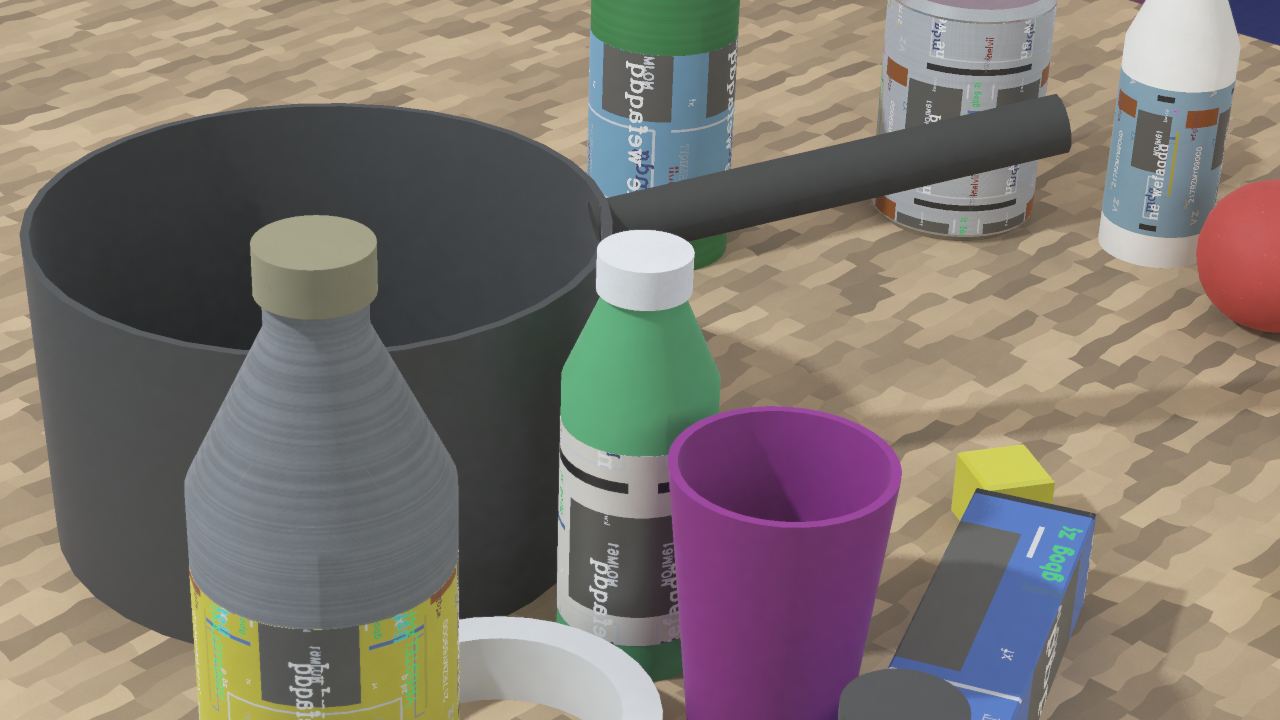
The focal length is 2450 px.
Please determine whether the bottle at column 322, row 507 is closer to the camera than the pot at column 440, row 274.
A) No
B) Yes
B
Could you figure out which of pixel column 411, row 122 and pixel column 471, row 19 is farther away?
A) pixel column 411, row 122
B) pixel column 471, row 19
B
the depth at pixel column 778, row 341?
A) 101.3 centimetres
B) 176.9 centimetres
A
